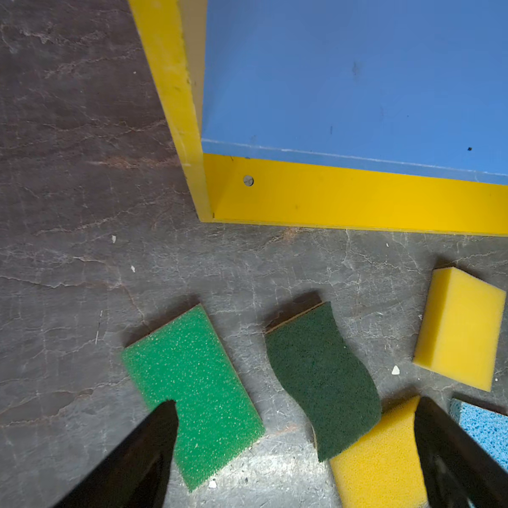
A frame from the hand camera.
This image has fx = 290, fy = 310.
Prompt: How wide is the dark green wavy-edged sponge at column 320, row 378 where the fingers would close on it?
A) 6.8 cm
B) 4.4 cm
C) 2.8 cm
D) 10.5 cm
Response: A) 6.8 cm

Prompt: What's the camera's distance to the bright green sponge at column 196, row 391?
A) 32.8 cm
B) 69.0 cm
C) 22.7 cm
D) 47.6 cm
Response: C) 22.7 cm

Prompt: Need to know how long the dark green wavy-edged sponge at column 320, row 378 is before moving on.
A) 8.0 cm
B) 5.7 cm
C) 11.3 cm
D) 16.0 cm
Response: C) 11.3 cm

